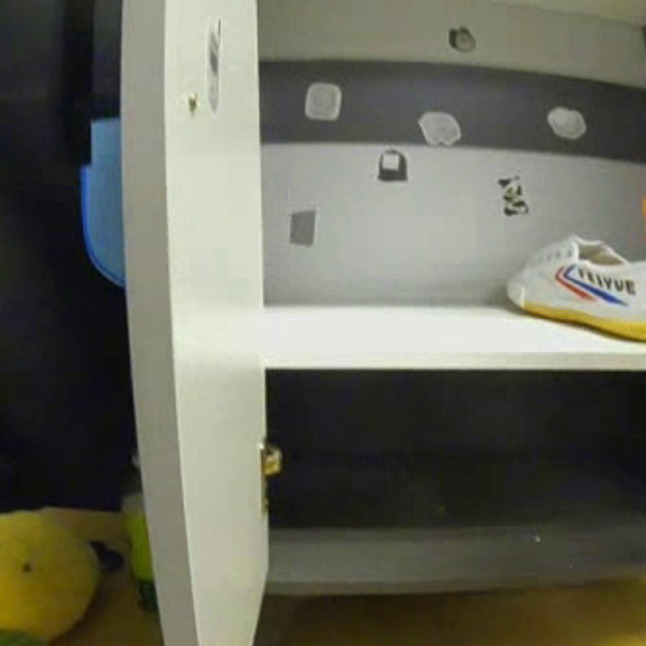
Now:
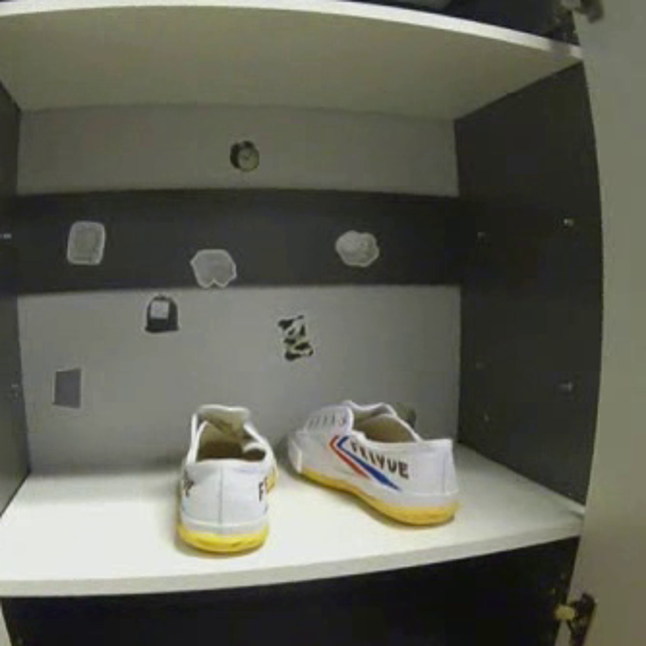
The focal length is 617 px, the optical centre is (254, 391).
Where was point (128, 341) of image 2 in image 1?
[361, 188]
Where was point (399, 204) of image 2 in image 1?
[600, 89]
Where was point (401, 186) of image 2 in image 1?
[601, 75]
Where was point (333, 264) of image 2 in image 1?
[546, 134]
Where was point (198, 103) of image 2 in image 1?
out of view
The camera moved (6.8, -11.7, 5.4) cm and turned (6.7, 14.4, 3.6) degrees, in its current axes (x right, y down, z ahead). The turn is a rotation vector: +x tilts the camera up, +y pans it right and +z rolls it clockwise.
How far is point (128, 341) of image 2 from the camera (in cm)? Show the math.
Match in image 1: (361, 188)
Lens distortion: too large to triangulate
Estimated depth: about 62.1 cm
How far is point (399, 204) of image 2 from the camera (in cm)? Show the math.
Match in image 1: (600, 89)
Lens distortion: too large to triangulate
Estimated depth: about 63.0 cm
